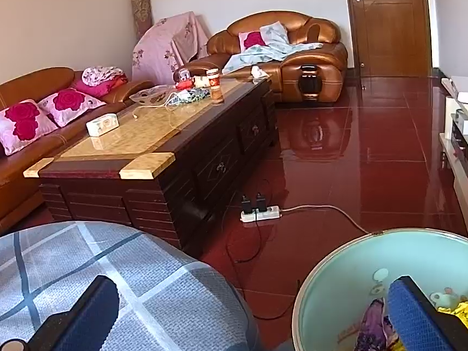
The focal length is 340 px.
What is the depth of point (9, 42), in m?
2.19
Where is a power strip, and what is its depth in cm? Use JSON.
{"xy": [271, 212], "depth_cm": 139.8}
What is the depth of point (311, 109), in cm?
262.6
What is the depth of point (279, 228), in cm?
135.1
